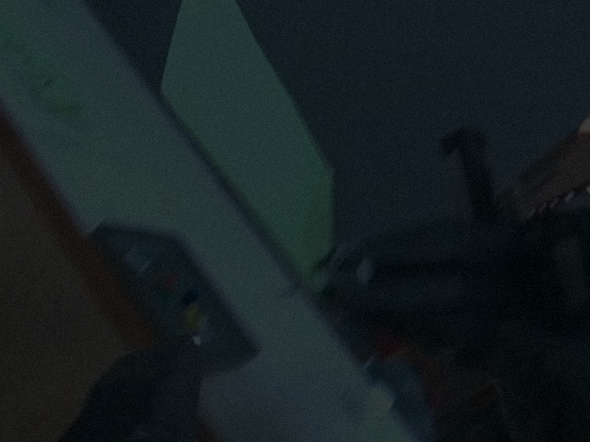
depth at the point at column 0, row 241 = 0.263 meters
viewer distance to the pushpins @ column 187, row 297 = 0.397 meters
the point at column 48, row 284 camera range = 0.268 meters
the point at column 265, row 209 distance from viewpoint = 0.173 meters
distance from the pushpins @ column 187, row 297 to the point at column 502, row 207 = 0.212 meters
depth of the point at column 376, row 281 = 0.167 meters
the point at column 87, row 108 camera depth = 0.503 meters
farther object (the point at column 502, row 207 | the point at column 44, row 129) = the point at column 44, row 129
